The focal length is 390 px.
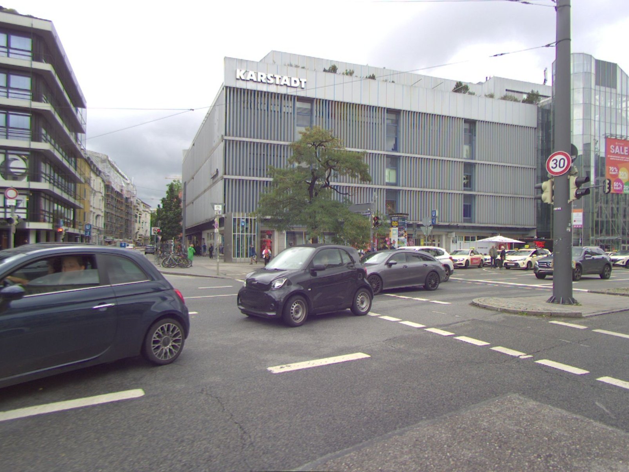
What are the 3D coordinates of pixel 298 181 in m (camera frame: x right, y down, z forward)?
(-1.02, -3.39, 24.99)

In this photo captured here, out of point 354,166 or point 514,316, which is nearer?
point 514,316

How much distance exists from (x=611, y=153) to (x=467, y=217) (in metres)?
20.2

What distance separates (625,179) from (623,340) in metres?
59.7

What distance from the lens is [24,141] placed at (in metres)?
34.3

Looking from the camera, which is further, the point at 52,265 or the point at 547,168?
the point at 547,168

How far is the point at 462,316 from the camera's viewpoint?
821 centimetres

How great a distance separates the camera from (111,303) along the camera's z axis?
4252 millimetres

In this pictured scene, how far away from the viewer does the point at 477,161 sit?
51.7 meters

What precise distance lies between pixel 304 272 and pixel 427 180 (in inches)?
1755

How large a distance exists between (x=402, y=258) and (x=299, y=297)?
7.48 metres

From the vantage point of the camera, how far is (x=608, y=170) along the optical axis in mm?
52013

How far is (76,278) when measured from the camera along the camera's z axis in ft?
14.1

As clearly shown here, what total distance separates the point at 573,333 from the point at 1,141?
4329cm

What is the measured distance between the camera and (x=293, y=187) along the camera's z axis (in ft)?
81.4

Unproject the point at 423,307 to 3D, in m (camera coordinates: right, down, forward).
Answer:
(2.62, 1.66, 9.43)

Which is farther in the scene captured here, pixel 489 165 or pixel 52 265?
pixel 489 165

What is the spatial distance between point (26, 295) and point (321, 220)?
66.4 ft

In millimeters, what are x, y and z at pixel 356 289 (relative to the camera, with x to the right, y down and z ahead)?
(917, 1127, 8539)

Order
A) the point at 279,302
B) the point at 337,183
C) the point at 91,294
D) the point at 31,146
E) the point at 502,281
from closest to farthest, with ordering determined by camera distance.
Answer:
the point at 91,294 < the point at 279,302 < the point at 502,281 < the point at 31,146 < the point at 337,183

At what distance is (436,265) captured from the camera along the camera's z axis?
46.6ft

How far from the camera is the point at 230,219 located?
3601 cm

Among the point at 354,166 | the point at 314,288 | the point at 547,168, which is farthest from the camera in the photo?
the point at 354,166
